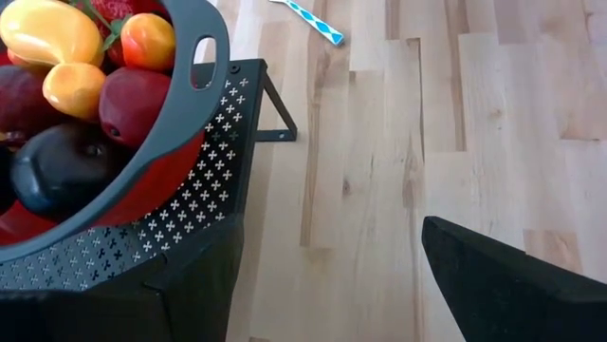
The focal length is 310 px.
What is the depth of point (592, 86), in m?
0.32
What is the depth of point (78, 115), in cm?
16.7
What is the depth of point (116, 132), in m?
0.16
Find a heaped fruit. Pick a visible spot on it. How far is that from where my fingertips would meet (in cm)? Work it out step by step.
Where the fingertips would meet: pixel (334, 227), depth ≈ 11.0 cm
Heaped fruit: pixel (136, 86), depth ≈ 16.1 cm
Forward = object depth - fingertip depth = 16.1 - 11.0 = 5.1 cm
Right of the fingertips ≈ -10.0 cm
Down from the fingertips ≈ -6.5 cm
Distance = √(forward² + right² + down²) = √(5.1² + (-10.0)² + (-6.5)²) = 13.0 cm
